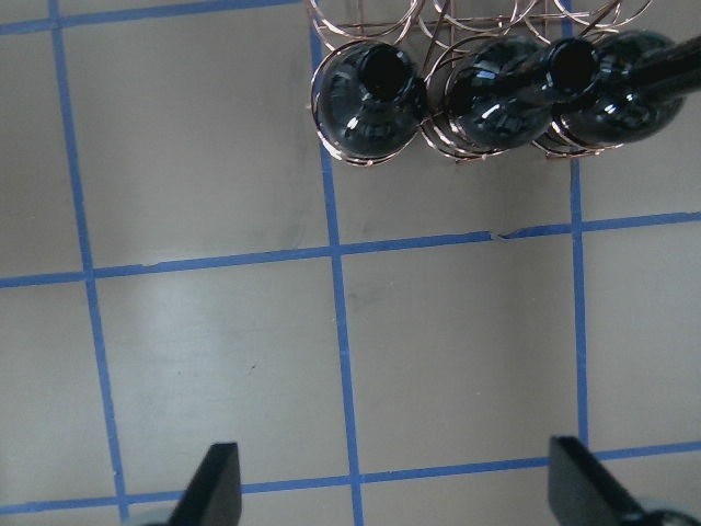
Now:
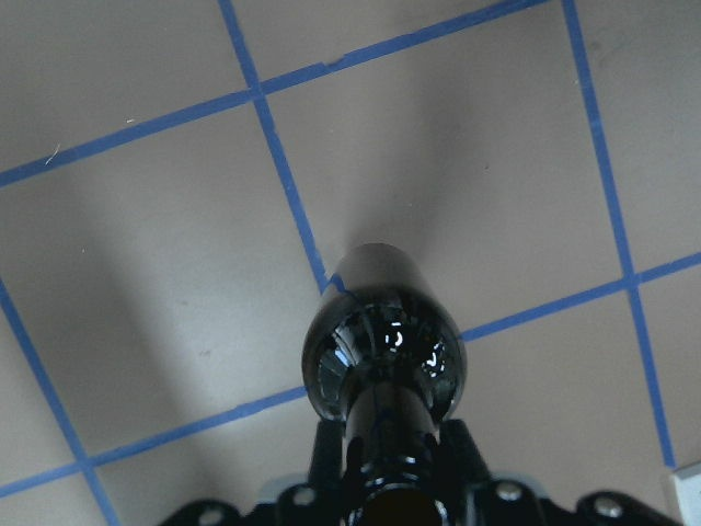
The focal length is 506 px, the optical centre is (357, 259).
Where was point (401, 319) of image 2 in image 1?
out of view
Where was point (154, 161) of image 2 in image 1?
[3, 307]
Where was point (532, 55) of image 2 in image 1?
[302, 293]
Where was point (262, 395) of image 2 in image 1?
[49, 496]
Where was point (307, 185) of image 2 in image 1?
[113, 349]
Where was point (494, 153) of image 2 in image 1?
[261, 357]
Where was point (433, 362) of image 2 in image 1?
out of view
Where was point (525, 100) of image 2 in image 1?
[291, 323]
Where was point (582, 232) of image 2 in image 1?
[322, 431]
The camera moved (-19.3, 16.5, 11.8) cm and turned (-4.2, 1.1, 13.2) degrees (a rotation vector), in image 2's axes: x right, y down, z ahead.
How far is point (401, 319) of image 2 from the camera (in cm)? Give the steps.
Same point in image 1: out of view, so can't triangulate
Depth ≈ 20.3 cm
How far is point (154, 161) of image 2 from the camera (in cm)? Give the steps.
Same point in image 1: (3, 307)
Lens distortion: small
Corrected for the turn = (3, 307) rotated by (4.2, -1.1, -13.2) degrees = (8, 351)
Parallax in y = 351 - 161 = 190 px
Pixels from centre = 351 - 259 = 92 px
Depth = (focal length × move down - pixels from centre × move ahead) / parallax = (506 × 16.5 - 92 × 11.8) / 190 = (8349 - 1085.6) / 190 = 7263.4 / 190 = 38.2 cm
